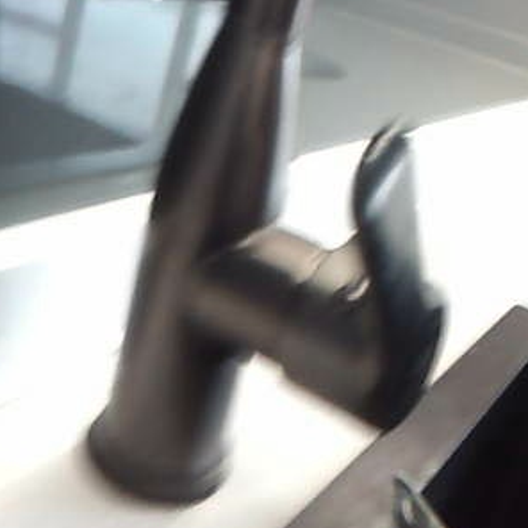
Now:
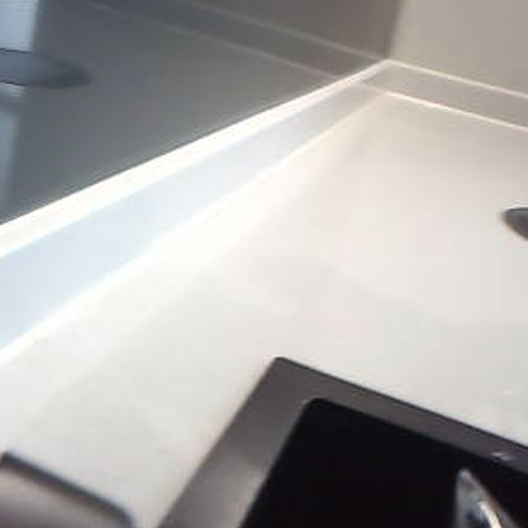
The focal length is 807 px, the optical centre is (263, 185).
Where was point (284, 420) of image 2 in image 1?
[523, 344]
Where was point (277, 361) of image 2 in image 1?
[515, 308]
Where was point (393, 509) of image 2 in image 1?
out of view
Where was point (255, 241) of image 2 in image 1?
[495, 216]
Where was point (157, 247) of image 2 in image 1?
hidden
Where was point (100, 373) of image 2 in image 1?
hidden
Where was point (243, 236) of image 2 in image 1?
[484, 210]
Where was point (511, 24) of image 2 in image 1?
out of view
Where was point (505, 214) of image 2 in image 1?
out of view
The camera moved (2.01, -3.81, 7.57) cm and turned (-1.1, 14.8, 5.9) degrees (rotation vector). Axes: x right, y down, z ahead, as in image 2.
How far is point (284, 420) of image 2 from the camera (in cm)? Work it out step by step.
Same point in image 1: (523, 344)
Lens distortion: small
Corrected for the turn = (523, 344) rotated by (1.1, -14.8, -5.9) degrees = (319, 305)
Disparity in y = 305 - 420 = -115 px
Pixels from centre = 305 - 185 = 120 px
Depth = (focal length * move down - pixels from centre * move ahead) / disparity = (807 * (-3.81) - 120 * 7.57) / (-115) = (-3074.67 - 908.4) / (-115) = -3983.07 / (-115) = 34.6 cm
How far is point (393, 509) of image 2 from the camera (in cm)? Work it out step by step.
Same point in image 1: out of view, so can't triangulate
Depth ≈ 34.5 cm
